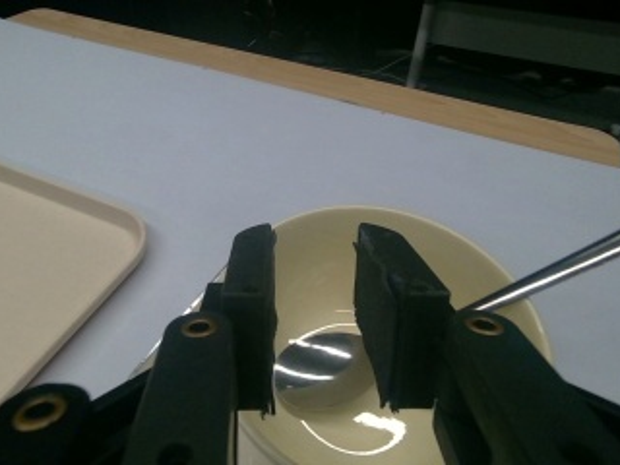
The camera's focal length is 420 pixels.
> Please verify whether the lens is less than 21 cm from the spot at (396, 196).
no
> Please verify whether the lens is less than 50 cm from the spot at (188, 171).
yes
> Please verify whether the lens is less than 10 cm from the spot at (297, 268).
no
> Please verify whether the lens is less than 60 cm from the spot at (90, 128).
yes
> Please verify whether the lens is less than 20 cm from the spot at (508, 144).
no
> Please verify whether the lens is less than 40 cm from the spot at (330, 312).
yes
